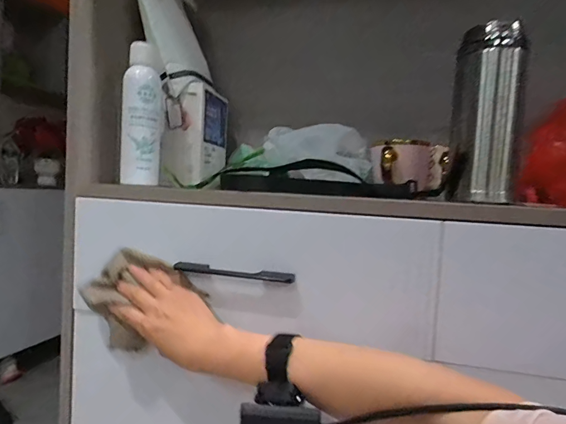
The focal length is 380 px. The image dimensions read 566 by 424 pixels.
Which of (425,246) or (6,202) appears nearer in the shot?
(425,246)

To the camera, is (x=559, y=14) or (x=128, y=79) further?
(x=128, y=79)

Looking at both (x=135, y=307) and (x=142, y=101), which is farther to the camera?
(x=142, y=101)

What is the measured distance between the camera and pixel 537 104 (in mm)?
645

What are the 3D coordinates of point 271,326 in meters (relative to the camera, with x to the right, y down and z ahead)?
(-0.014, 0.137, 0.459)

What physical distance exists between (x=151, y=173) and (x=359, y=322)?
0.342 m

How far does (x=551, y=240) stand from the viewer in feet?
1.244

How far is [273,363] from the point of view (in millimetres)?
361

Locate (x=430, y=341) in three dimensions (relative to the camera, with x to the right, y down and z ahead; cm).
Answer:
(16.1, 14.2, 42.1)

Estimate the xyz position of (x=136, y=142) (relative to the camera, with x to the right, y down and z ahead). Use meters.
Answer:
(-0.203, -0.097, 0.531)

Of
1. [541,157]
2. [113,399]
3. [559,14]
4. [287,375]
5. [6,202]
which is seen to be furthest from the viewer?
[6,202]

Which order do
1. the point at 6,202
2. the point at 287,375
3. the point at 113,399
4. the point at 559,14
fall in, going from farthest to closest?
the point at 6,202, the point at 113,399, the point at 559,14, the point at 287,375

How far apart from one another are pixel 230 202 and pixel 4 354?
68.19 inches

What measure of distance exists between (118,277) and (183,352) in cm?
14.3

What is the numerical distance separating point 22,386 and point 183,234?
1652 millimetres

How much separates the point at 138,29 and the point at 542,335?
2.230 feet

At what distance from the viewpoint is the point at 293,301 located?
1.480ft

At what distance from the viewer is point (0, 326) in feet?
5.376

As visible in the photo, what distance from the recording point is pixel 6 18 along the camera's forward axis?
1607 mm

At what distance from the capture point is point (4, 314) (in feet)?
5.440

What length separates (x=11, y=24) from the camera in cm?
162.6

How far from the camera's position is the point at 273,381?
35.1 cm

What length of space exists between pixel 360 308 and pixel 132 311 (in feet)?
0.859
